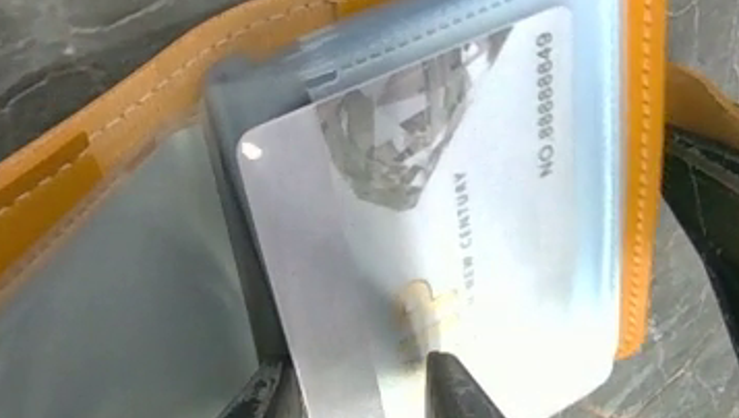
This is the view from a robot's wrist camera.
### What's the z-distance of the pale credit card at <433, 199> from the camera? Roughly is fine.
0.14 meters

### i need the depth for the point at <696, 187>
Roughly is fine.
0.18 meters

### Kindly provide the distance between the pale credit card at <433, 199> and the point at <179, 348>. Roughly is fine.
0.04 meters

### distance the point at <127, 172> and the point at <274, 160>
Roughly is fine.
0.02 meters

